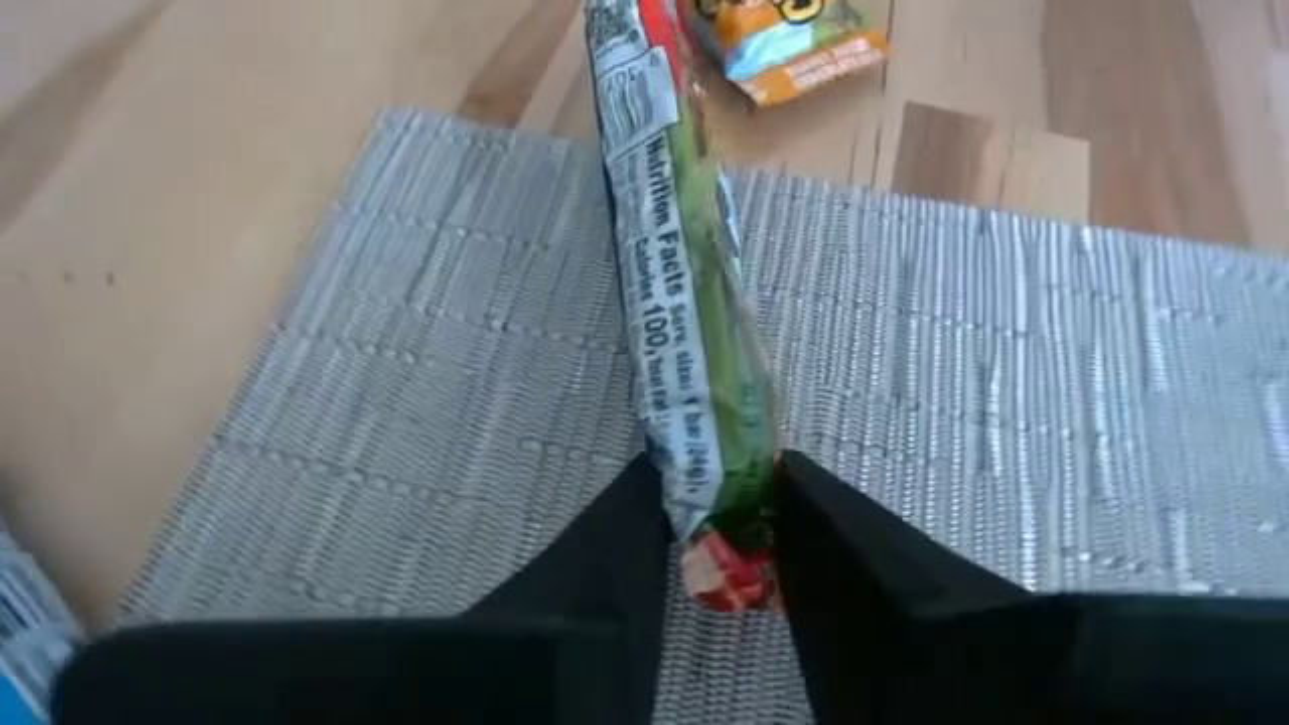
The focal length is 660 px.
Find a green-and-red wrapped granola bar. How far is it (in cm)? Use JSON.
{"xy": [675, 363], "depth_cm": 9.6}
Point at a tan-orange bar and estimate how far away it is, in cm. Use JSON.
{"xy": [786, 41], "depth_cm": 15.5}
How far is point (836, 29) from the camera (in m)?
0.16
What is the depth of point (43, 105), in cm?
15.7
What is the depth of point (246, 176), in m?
0.15
